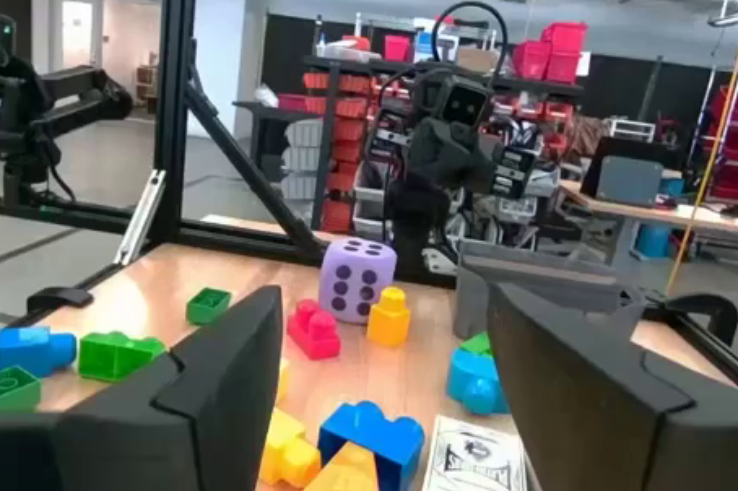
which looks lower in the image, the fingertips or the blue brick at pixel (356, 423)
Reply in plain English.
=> The blue brick at pixel (356, 423) is lower in the image.
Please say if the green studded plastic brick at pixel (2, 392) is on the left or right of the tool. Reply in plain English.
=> Aligning the TCP with the green studded plastic brick at pixel (2, 392) requires a shift to the left.
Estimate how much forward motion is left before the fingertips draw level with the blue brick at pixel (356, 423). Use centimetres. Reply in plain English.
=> In the gripper's forward direction, the gap from the tips to the blue brick at pixel (356, 423) measures 20 centimetres.
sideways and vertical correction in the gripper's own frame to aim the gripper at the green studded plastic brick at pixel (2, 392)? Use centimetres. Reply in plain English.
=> The in-plane displacement from the gripper axis to the green studded plastic brick at pixel (2, 392) amounts to 24 centimetres to the left and 19 centimetres down.
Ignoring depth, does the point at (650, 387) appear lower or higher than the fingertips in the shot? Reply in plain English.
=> In the shot, the point at (650, 387) appears lower than the fingertips.
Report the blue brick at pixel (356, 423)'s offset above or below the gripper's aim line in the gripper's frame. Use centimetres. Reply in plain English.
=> The up/down move of the end effector in its own frame that lines it up with the blue brick at pixel (356, 423) is 21 centimetres down.
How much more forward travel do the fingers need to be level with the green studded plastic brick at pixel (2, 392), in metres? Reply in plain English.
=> Moving straight along its axis, the tool tip reaches the level of the green studded plastic brick at pixel (2, 392) after 0.20 metres.
